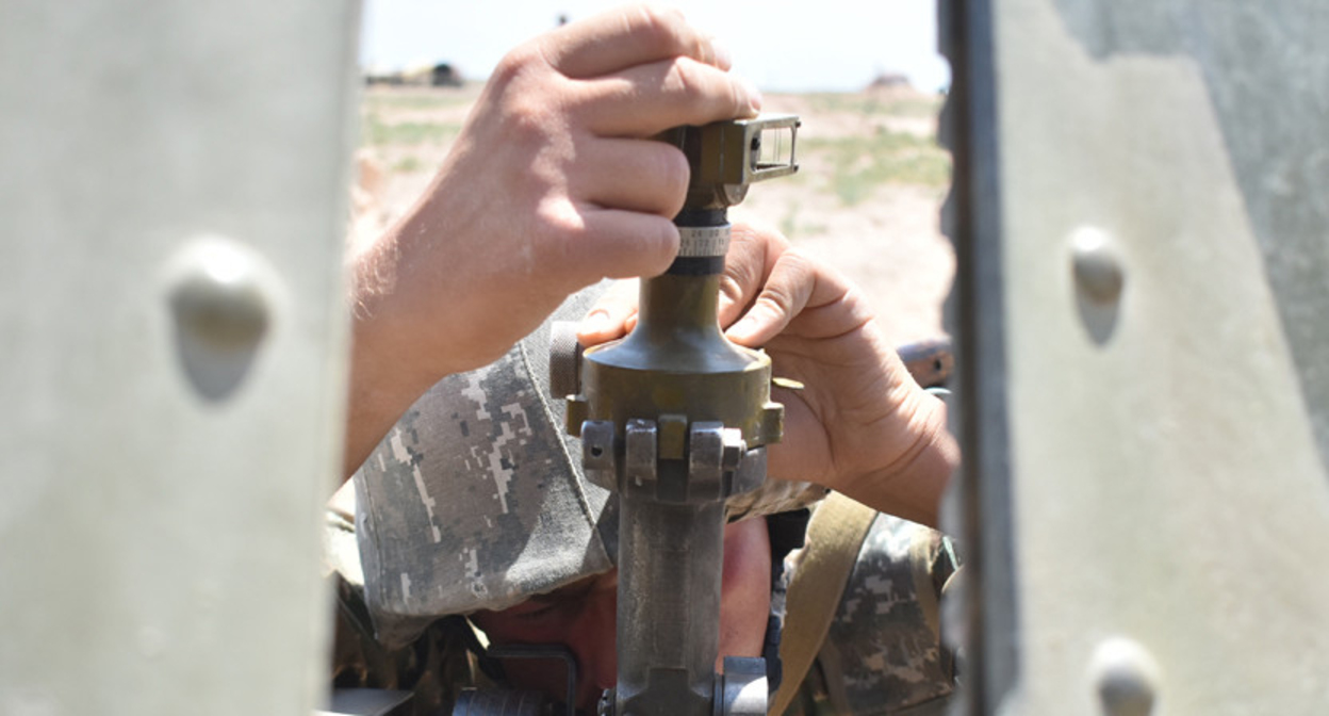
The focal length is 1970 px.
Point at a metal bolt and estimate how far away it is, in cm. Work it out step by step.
Location: (219, 311)
Opposite edges: (215, 400), (223, 239)
Apparent span = sqrt((223 - 215)^2 + (400 - 239)^2) = 161 px
Physical span ≈ 2.5 cm
Depth = focal length * physical span / apparent span = 1970 * 2.5 / 161 = 30.6 cm
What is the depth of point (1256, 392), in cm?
33.2
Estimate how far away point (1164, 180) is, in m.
0.329
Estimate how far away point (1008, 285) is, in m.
0.318
